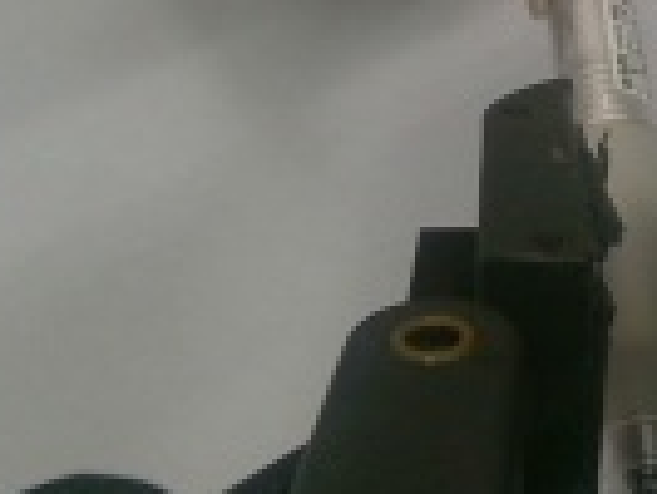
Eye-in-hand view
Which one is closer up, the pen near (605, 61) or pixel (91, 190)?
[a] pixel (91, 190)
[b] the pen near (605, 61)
[b] the pen near (605, 61)
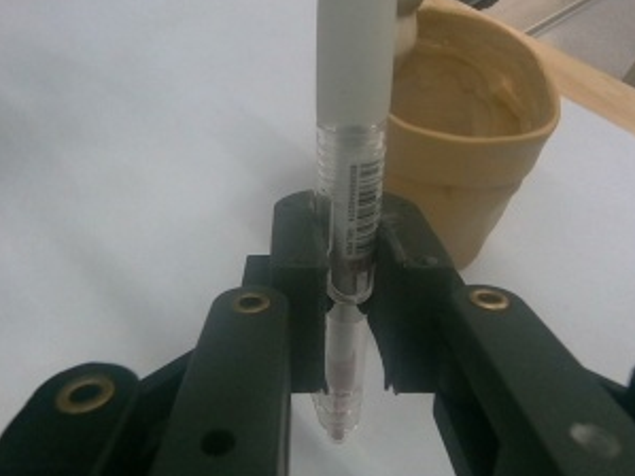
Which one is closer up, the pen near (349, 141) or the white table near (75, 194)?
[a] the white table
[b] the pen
[b] the pen
